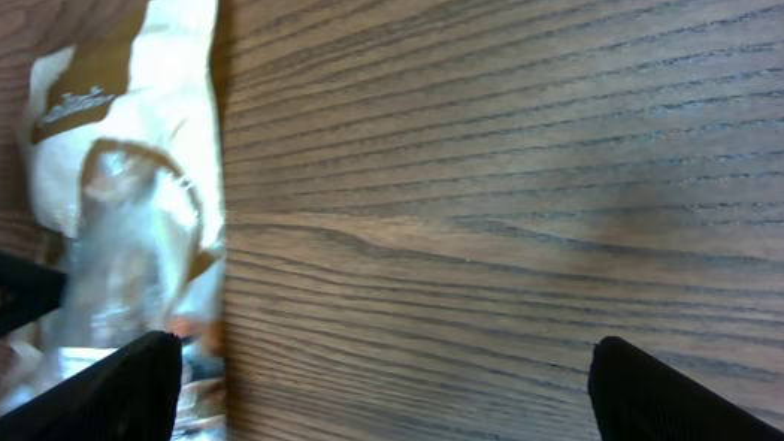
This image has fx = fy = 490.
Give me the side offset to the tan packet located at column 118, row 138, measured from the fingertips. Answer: left 120 mm
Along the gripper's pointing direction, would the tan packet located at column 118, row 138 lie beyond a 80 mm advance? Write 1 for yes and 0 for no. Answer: 1
